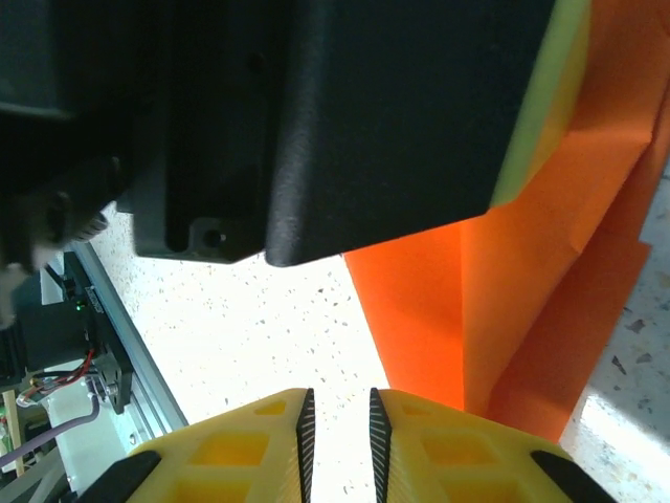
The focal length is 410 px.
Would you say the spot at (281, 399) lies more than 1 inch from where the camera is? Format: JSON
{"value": true}
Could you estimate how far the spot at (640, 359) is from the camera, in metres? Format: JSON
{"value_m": 0.089}
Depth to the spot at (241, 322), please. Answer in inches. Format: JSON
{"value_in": 8.4}
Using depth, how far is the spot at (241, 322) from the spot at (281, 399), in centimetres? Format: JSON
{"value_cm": 13.8}
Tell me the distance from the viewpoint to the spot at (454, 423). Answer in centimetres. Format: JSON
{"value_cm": 7.0}
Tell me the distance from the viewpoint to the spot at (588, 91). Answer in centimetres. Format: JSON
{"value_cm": 8.6}
